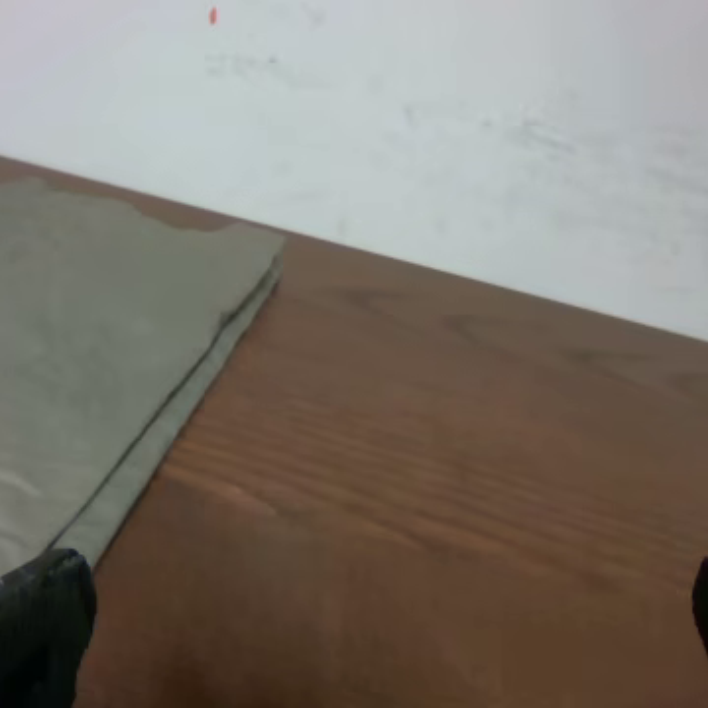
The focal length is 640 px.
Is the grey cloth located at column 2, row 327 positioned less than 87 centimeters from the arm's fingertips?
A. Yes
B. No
A
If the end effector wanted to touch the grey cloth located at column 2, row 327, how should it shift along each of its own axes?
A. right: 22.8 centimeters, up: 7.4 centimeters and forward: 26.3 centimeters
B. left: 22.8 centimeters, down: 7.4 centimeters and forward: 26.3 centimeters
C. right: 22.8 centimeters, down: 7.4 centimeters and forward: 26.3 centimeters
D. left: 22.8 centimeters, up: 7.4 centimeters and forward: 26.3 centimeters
B
